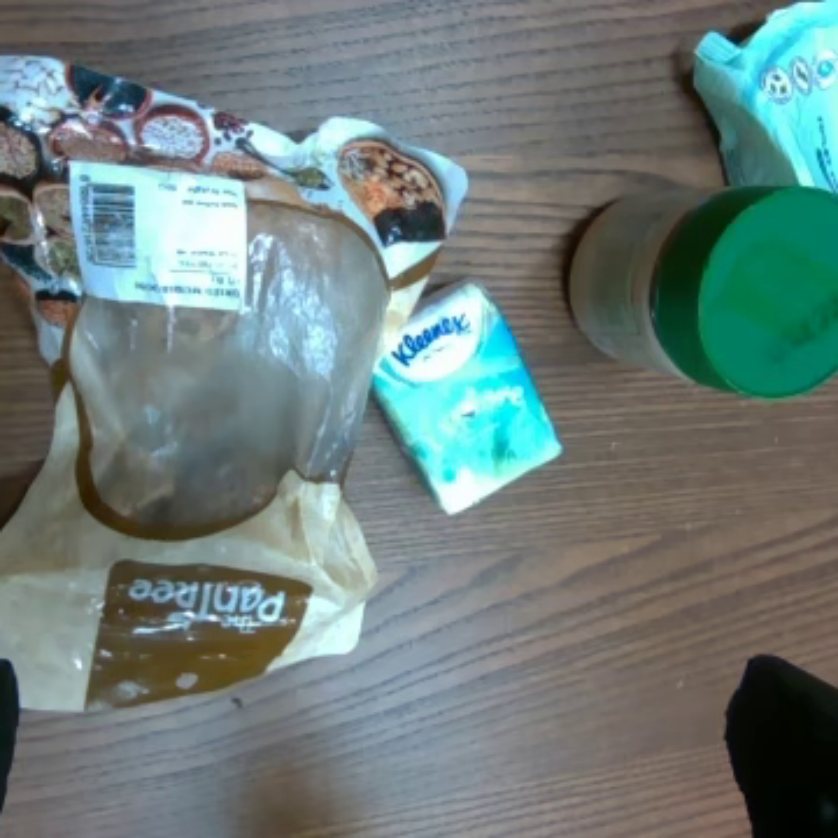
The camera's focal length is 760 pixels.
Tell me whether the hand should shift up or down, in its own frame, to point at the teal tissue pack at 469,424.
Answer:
down
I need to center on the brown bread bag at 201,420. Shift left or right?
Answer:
left
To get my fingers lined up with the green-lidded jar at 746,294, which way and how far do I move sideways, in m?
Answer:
0.116 m right
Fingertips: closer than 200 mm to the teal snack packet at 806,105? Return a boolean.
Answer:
false
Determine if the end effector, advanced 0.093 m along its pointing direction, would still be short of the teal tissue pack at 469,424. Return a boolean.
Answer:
true
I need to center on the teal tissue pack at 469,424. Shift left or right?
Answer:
right
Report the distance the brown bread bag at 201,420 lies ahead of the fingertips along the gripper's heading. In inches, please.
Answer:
6.2 in
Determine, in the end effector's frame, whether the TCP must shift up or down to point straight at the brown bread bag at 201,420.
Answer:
down
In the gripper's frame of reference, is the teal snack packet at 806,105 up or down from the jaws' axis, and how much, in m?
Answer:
0.055 m up
